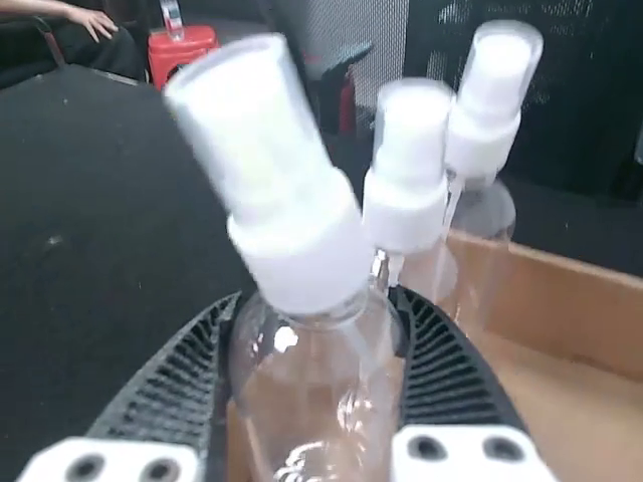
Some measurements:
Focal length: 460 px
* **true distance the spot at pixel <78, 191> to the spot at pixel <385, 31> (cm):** 38.2
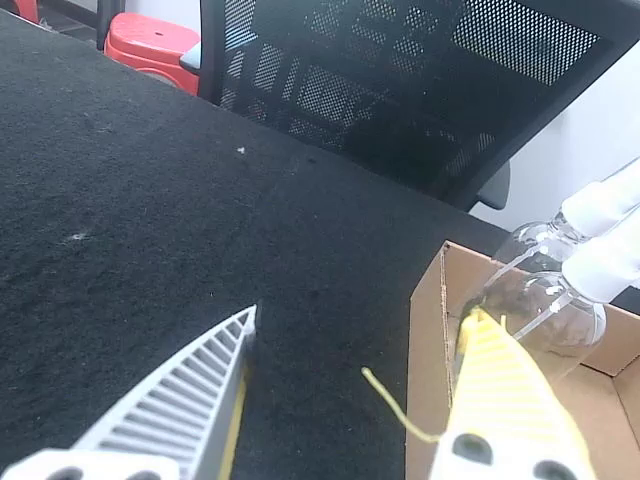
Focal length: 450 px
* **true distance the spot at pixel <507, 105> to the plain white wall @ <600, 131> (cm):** 103.7
